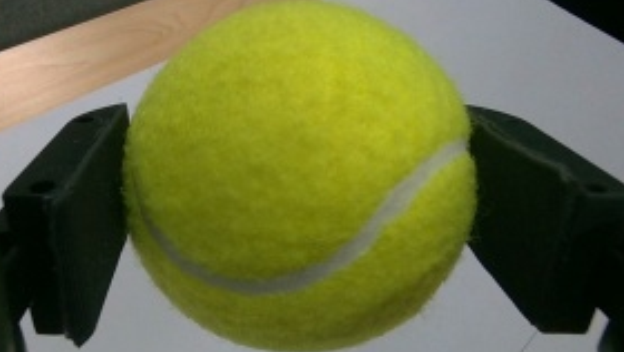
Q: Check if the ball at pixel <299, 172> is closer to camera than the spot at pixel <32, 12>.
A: yes
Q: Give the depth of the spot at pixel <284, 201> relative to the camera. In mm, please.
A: 61 millimeters
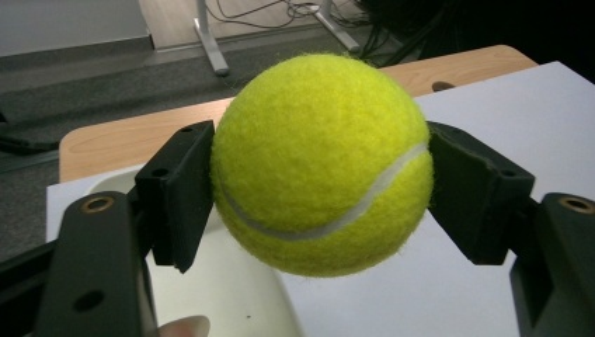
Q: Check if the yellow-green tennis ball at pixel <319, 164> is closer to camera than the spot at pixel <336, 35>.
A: yes
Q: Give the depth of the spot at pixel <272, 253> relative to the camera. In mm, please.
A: 72 millimeters
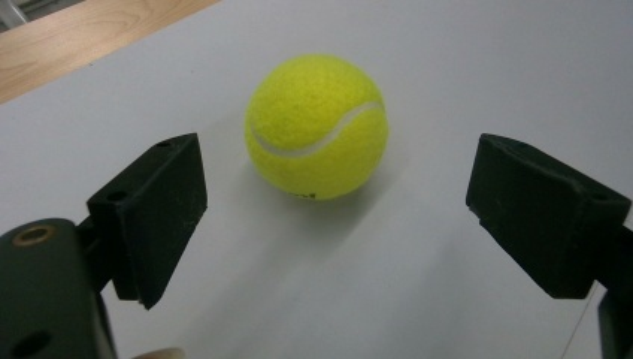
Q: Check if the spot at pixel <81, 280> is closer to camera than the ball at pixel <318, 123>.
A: yes
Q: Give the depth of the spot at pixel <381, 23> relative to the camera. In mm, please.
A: 249 millimeters
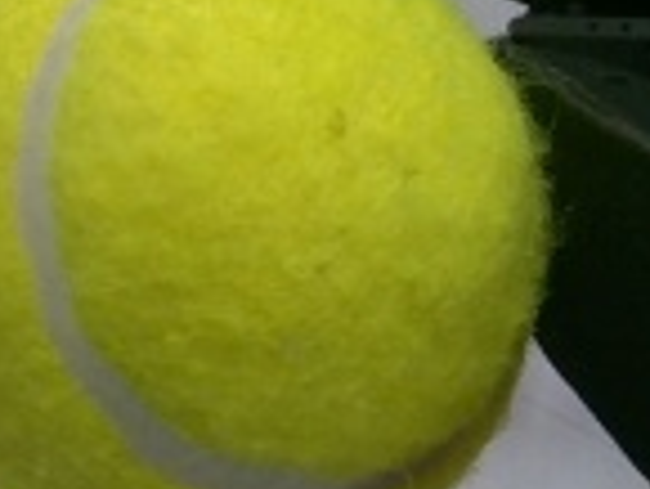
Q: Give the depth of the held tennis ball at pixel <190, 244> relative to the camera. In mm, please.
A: 60 millimeters
